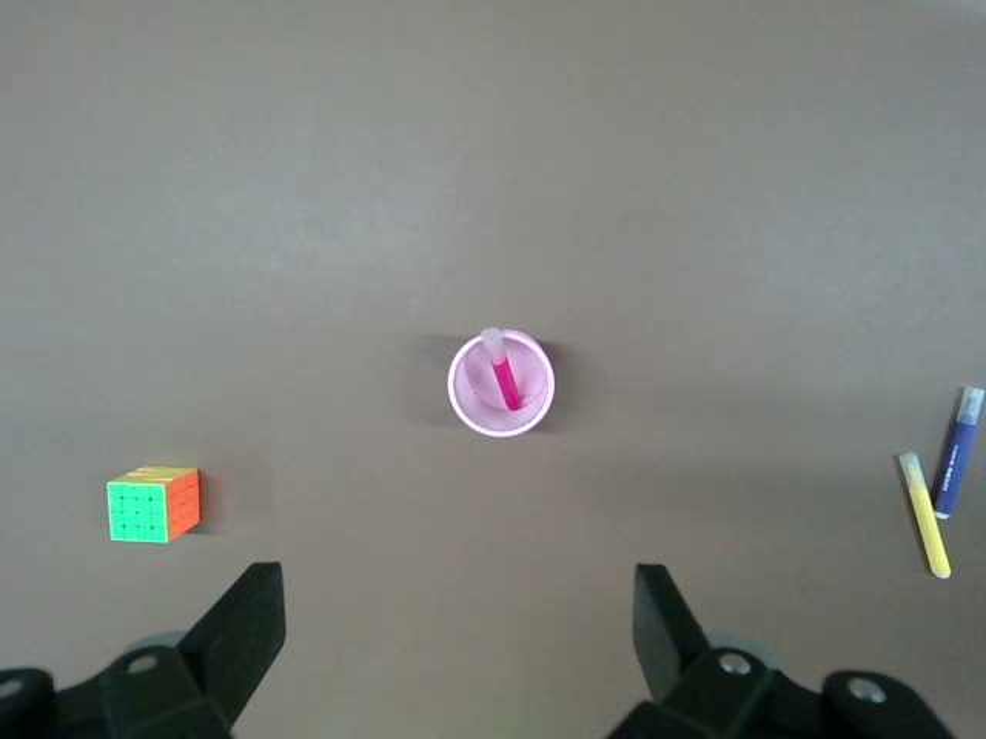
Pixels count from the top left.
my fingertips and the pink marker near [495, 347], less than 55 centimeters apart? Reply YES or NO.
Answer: YES.
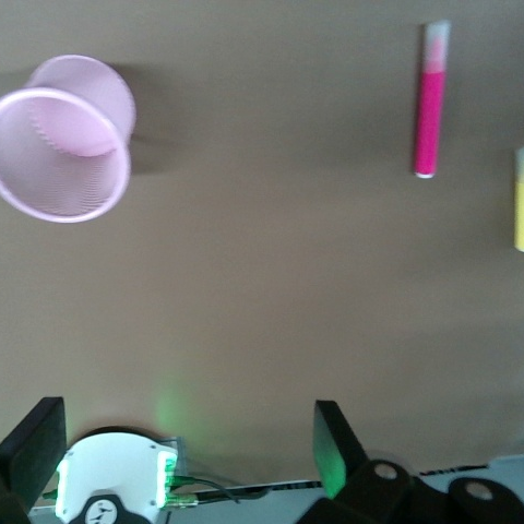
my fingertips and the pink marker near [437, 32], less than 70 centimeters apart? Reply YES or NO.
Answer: YES.
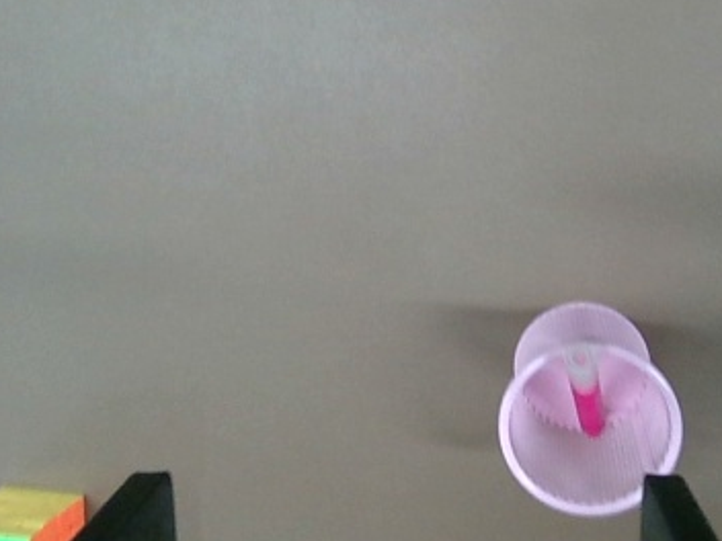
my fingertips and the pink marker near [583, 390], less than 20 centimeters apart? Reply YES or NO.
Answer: NO.
